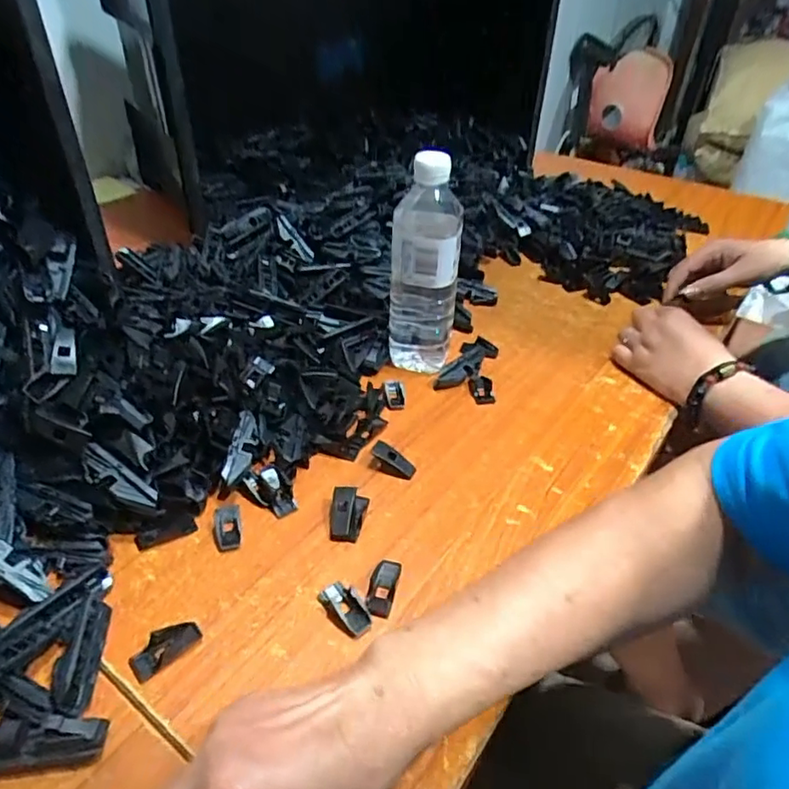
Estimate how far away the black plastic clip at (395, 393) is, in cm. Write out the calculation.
Edges: (394, 380), (394, 410)
Physical span: about 2.9 cm
Span in pixels = 410 - 380 = 30 px
Focal length: about 590 px
Distance from the camera = focal length * physical span / span in pixels = 590 * 2.9 / 30 = 57.0 cm
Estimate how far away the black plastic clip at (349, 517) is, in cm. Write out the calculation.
Edges: (353, 487), (339, 542)
Physical span: about 4.4 cm
Span in pixels = sqrt((353 - 339)^2 + (542 - 487)^2) = 57 px
Distance from the camera = focal length * physical span / span in pixels = 590 * 4.4 / 57 = 45.5 cm
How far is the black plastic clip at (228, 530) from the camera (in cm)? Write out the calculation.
Edges: (227, 504), (227, 551)
Physical span: about 3.6 cm
Span in pixels = 551 - 504 = 47 px
Distance from the camera = focal length * physical span / span in pixels = 590 * 3.6 / 47 = 45.2 cm
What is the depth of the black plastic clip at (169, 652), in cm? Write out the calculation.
Edges: (131, 670), (196, 624)
Physical span: about 5.1 cm
Span in pixels = sqrt((196 - 131)^2 + (670 - 624)^2) = 80 px
Distance from the camera = focal length * physical span / span in pixels = 590 * 5.1 / 80 = 37.6 cm
